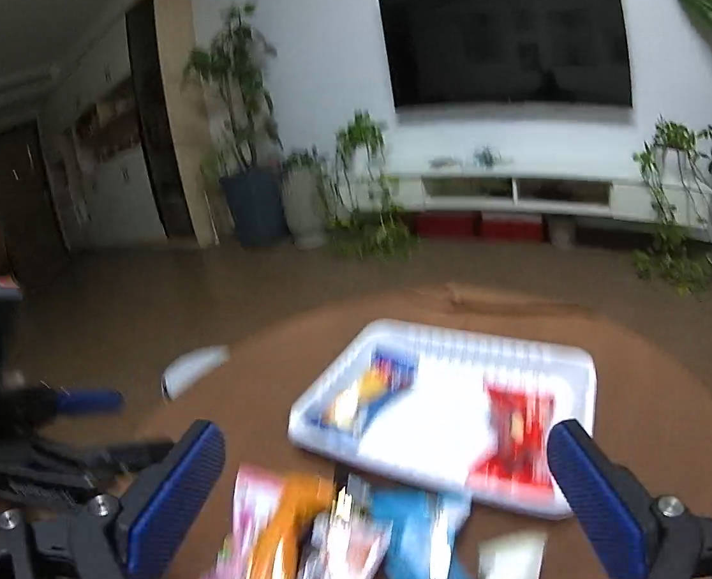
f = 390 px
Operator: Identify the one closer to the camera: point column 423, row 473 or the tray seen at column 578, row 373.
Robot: point column 423, row 473
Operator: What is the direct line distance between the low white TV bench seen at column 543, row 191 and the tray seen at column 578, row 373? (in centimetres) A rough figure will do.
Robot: 185 centimetres
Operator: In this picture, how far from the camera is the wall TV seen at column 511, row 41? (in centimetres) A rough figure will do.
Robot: 169 centimetres
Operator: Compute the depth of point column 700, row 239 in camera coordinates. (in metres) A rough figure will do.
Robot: 1.46 metres
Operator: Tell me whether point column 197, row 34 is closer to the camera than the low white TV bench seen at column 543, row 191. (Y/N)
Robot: N
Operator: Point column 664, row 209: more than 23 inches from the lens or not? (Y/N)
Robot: Y
